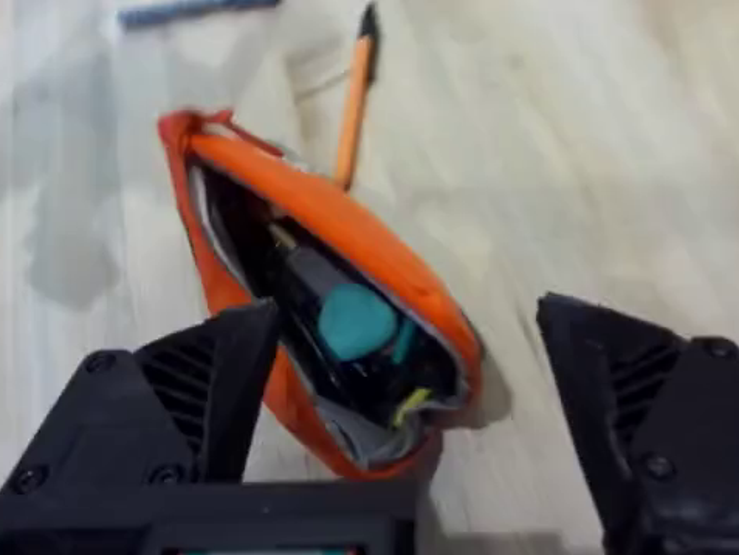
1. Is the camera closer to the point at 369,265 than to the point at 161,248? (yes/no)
yes
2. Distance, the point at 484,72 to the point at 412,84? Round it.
approx. 5 cm
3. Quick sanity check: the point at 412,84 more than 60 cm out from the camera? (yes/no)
no
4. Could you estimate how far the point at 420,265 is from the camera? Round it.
approx. 24 cm
